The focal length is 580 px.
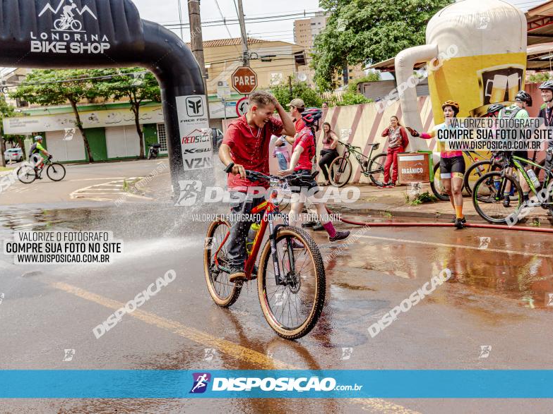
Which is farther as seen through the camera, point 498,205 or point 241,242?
point 498,205

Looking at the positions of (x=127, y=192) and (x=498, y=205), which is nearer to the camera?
(x=498, y=205)

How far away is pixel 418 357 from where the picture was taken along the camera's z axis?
4.19 meters

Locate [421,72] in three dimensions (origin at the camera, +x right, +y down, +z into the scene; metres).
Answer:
(4.16, -3.86, 16.73)

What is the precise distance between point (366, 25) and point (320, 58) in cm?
409

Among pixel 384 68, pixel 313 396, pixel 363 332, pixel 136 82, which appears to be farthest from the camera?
pixel 136 82

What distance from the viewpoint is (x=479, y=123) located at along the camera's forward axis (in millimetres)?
10686

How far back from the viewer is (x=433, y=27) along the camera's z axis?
1234 cm

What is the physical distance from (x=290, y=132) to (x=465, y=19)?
7.72 metres

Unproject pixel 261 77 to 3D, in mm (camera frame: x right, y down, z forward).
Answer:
(-1615, -14075, 63685)

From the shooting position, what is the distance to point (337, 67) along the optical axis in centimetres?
4185

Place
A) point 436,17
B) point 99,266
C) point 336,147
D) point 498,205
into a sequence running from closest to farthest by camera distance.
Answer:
point 99,266, point 498,205, point 436,17, point 336,147

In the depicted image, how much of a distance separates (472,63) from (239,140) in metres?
8.01

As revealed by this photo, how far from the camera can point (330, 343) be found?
4.59 m

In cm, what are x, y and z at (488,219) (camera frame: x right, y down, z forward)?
(336, 20, 928)

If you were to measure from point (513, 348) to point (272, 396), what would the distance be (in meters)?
1.82

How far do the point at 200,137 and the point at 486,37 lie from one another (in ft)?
23.5

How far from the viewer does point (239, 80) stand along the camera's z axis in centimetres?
1608

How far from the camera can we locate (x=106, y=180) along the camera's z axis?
2471 cm

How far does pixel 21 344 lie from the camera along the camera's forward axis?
4.93m

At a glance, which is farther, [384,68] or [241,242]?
[384,68]

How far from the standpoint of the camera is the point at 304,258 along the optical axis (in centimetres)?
451

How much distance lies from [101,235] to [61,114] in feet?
145
